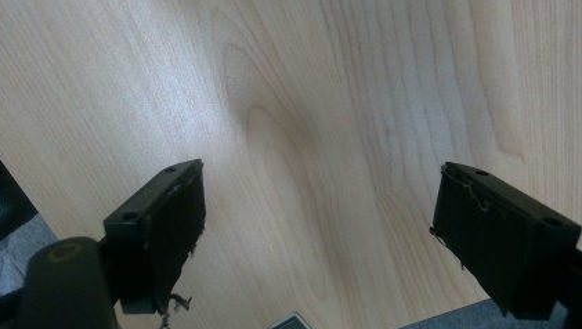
[request] What's the z-distance of the spot at (346, 176) from the camera?
[reply] 15.9 cm
[request] what is distance of the spot at (136, 161) to the camera
[reply] 14.8 cm
[request] From where this photo was taken, how far away is the spot at (228, 102)?
[reply] 14.3 cm
[request] What distance is the spot at (479, 15) from the camera at?
[reply] 13.8 cm
